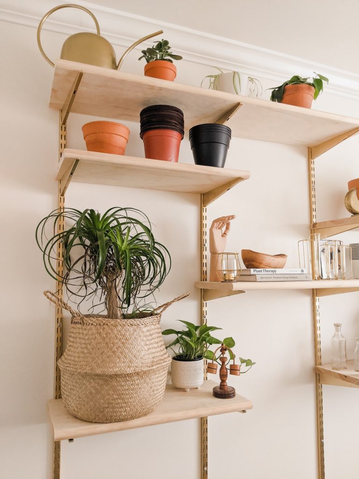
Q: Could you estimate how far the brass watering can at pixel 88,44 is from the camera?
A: About 1682 millimeters from the camera.
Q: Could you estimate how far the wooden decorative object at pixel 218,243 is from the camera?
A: About 1902 millimeters from the camera.
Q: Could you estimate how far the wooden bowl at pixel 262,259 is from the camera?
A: About 1889 millimeters from the camera.
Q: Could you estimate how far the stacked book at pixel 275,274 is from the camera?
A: About 1851 millimeters from the camera.
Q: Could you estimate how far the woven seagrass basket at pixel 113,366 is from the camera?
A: About 1532 millimeters from the camera.
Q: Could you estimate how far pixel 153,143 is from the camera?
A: About 1731 millimeters from the camera.
